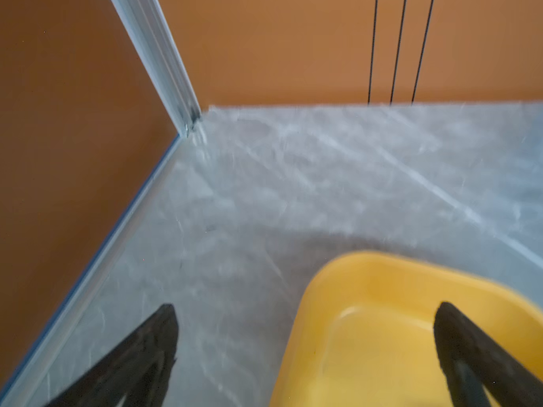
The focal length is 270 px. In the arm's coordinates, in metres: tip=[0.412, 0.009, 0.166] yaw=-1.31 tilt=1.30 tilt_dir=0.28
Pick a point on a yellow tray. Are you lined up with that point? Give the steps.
Yellow tray: at (359, 358)
Going straight down, the gripper lands at: (320, 401)
Error right in the picture ~ 0.032 m
Error up in the picture ~ 0.024 m
Picture right, in the arm's axes = (cos(yaw), sin(yaw)) = (cos(-1.31), sin(-1.31)) = (0.258, -0.966)
Picture up, in the arm's axes = (-sin(yaw), cos(yaw)) = (0.966, 0.258)
Move = error right * picture right + error up * picture up = 0.032 * (0.258, -0.966) + 0.024 * (0.966, 0.258) = (0.031, -0.025) m
Goal = tip + move = (0.412, 0.009) + (0.031, -0.025) = (0.443, -0.016) m
Length of the move = sqrt(0.031**2 + (-0.025)**2) = 0.040 m
Lined up (within 0.02 m)? 0.040 >= 0.02, so no
